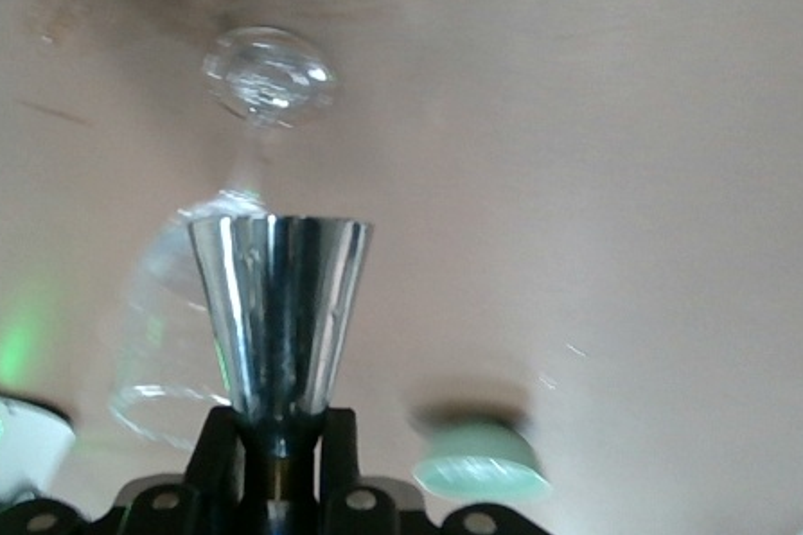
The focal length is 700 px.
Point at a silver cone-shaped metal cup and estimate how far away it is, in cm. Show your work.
Location: (279, 275)
Edge pixels: (281, 216), (281, 456)
Size in pixels = 456 - 216 = 240 px
Real size ≈ 4.9 cm
Depth = focal length · real size / size in pixels = 700 · 4.9 / 240 = 14.3 cm
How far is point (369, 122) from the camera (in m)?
0.402
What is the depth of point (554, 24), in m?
0.335
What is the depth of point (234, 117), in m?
0.409
